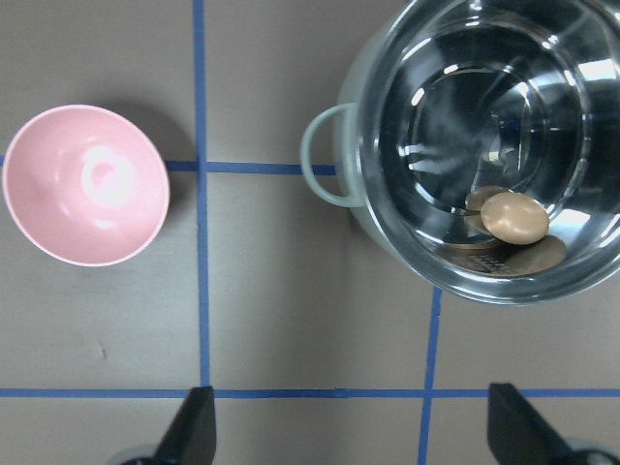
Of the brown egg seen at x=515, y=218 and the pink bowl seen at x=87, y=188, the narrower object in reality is the brown egg.
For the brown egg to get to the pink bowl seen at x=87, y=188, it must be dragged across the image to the left.
